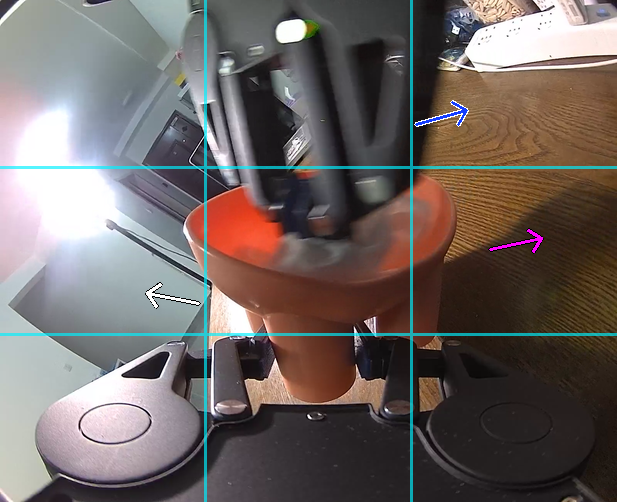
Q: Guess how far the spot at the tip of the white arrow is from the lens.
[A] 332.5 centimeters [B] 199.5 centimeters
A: A
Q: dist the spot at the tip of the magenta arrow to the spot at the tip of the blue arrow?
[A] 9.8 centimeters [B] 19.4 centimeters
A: B
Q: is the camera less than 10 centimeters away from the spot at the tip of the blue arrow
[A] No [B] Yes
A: A
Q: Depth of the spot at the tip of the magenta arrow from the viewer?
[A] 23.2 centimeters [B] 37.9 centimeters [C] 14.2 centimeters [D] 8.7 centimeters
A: C
